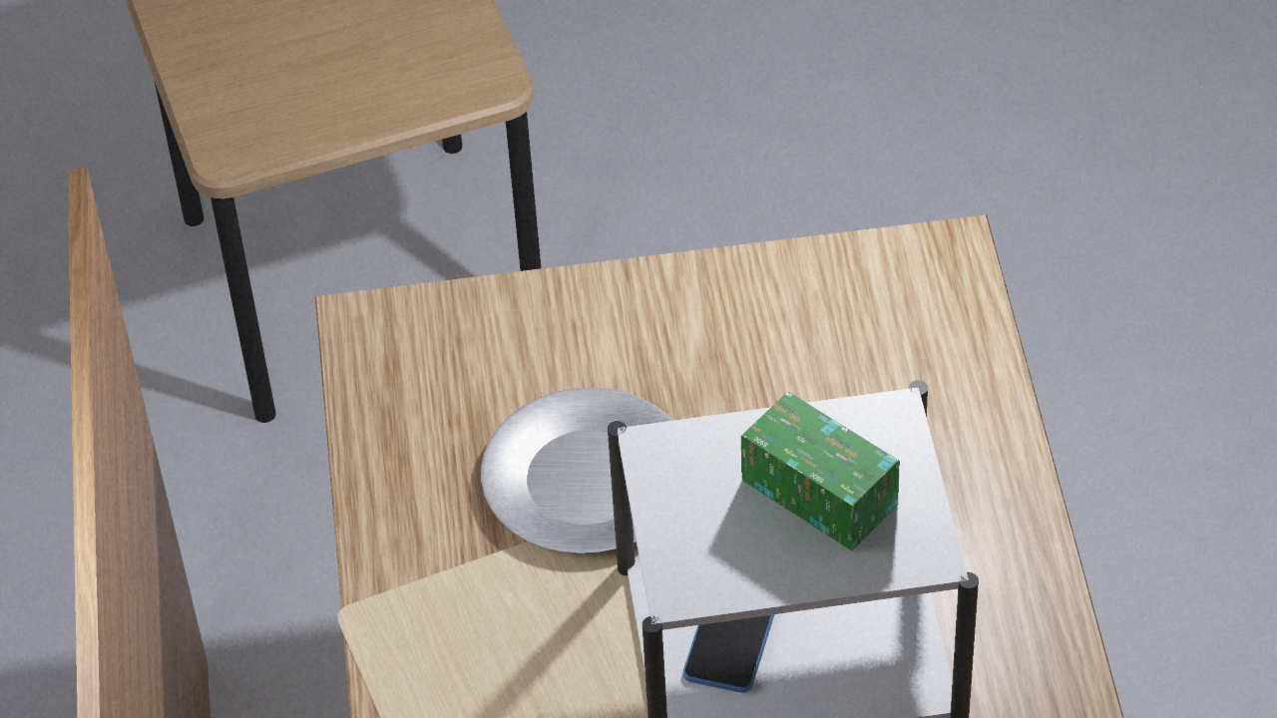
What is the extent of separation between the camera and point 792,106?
4.615 m

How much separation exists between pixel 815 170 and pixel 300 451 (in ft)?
2.772

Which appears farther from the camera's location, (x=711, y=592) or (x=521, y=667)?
(x=521, y=667)

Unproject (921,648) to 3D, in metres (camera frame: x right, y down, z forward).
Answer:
(0.278, 0.285, 3.172)

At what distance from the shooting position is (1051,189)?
448.9 cm

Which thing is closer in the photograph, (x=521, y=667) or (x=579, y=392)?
(x=521, y=667)

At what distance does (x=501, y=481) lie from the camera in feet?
10.915

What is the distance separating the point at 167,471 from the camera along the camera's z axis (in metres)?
4.225

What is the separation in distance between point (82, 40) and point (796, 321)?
5.515 feet

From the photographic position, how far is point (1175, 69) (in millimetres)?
4633

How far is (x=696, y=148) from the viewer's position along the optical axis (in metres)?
4.568

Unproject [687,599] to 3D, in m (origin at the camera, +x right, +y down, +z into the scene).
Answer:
(0.045, 0.221, 2.958)

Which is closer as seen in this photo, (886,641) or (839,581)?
(839,581)

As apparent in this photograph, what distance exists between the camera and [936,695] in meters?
3.136

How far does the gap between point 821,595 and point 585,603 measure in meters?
0.360

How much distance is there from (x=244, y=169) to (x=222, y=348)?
48.3 cm

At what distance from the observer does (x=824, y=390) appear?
3.407 meters
